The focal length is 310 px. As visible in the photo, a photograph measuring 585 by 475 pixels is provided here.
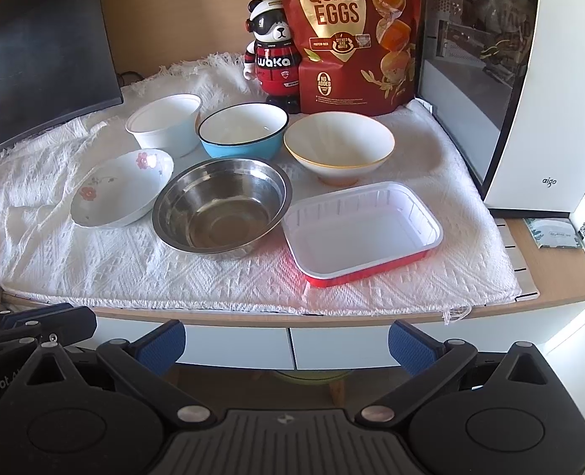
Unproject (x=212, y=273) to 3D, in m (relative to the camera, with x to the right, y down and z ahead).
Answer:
(-0.093, 0.042, 0.358)

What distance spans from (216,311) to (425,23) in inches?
25.04

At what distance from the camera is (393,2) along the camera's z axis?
1.457 feet

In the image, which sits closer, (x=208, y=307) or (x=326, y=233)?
(x=208, y=307)

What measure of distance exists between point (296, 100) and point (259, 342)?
476mm

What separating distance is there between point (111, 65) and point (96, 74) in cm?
4.6

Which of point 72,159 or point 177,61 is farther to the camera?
point 177,61

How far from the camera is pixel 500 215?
389 millimetres

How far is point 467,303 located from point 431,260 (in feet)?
0.228

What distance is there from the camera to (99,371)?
72mm

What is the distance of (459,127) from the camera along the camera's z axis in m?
0.435

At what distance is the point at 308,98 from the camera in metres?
0.578

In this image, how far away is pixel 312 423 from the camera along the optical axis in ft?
0.174

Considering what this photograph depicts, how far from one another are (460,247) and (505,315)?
0.105 meters

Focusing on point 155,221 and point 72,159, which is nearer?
point 155,221

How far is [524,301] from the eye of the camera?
0.303 meters

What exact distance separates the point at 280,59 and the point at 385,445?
601 mm

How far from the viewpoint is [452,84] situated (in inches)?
17.37

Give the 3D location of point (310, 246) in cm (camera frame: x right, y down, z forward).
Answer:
(2.2, 1.1, 37.4)

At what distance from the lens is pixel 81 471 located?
0.106 feet

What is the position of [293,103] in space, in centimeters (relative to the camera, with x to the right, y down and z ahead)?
(0.4, -27.5, 60.1)

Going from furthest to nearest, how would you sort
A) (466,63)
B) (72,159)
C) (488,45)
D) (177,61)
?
(177,61), (72,159), (466,63), (488,45)

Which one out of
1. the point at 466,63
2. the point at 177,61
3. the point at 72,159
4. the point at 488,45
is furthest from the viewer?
the point at 177,61
